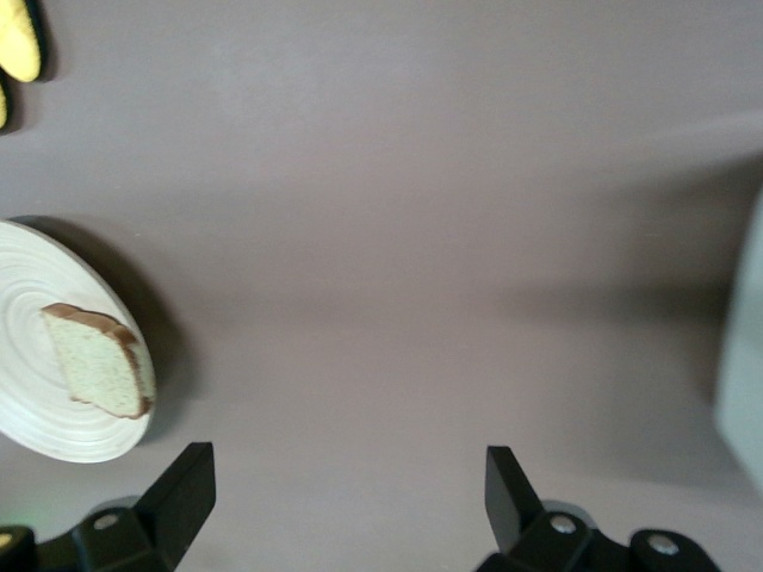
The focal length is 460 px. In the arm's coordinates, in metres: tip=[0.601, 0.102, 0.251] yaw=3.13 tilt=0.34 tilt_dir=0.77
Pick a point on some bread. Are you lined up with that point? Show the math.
Bread: at (104, 362)
Spot straight below the gripper: (440, 258)
Gap right in the picture ~ -0.328 m
Gap up in the picture ~ -0.115 m
Picture right, in the arm's axes = (cos(yaw), sin(yaw)) = (cos(3.13), sin(3.13)) = (-1.000, 0.012)
Picture up, in the arm's axes = (-sin(yaw), cos(yaw)) = (-0.012, -1.000)
Move = gap right * picture right + gap up * picture up = -0.328 * (-1.000, 0.012) + (-0.115) * (-0.012, -1.000) = (0.329, 0.111) m
Goal = tip + move = (0.601, 0.102) + (0.329, 0.111) = (0.930, 0.213) m
Length of the move = sqrt(0.329**2 + 0.111**2) = 0.347 m
Lined up (within 0.02 m)? 0.347 >= 0.02, so no
